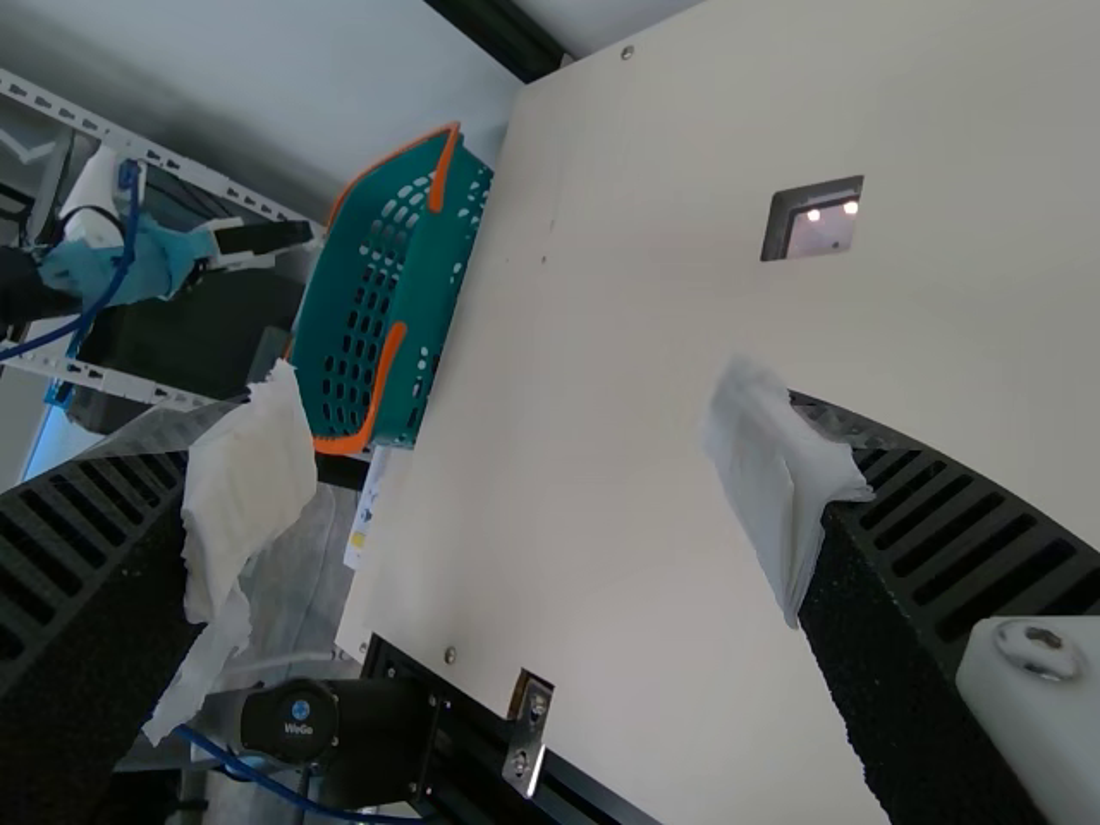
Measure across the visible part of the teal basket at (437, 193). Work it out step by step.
Physical size ≈ 38.5 cm
Edge pixels: (335, 452), (429, 134)
Size in pixels = sqrt((429 - 335)^2 + (452 - 134)^2) = 332 px
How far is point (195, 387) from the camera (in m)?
1.18
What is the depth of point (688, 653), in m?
0.41
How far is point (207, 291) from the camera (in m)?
1.20
